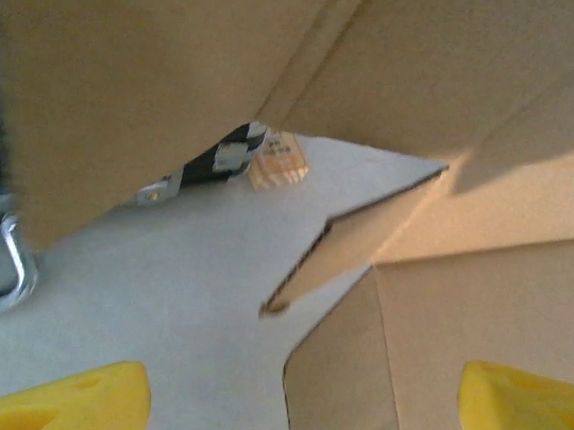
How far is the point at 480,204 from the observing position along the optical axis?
5.42 inches

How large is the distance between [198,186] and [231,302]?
6.2 cm

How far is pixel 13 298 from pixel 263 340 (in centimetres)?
10.3

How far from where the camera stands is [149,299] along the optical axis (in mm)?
185

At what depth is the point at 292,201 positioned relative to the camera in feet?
0.751

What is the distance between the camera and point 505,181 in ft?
0.420

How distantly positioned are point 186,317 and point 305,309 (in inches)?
2.26

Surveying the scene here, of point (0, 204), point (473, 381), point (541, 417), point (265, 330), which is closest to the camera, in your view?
point (541, 417)

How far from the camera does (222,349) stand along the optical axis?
186 millimetres

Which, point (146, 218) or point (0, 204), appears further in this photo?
point (146, 218)

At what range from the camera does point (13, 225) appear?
0.154m

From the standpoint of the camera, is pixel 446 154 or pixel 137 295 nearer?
pixel 446 154

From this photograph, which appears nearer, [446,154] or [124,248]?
[446,154]

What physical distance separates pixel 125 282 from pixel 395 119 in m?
0.144

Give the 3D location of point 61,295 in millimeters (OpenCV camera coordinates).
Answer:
(-94, 34, 175)

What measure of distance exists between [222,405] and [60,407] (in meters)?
0.117

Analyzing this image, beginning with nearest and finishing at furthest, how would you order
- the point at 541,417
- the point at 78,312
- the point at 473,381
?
the point at 541,417
the point at 473,381
the point at 78,312

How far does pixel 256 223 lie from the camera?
0.217 m

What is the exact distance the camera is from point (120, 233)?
193mm

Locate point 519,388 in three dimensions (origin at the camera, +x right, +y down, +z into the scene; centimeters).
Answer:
(4.3, 3.2, 7.4)

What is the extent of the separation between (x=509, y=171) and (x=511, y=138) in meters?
0.018

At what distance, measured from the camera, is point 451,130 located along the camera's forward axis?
0.097 metres

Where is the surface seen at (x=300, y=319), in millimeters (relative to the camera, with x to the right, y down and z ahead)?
(7, 51, 203)
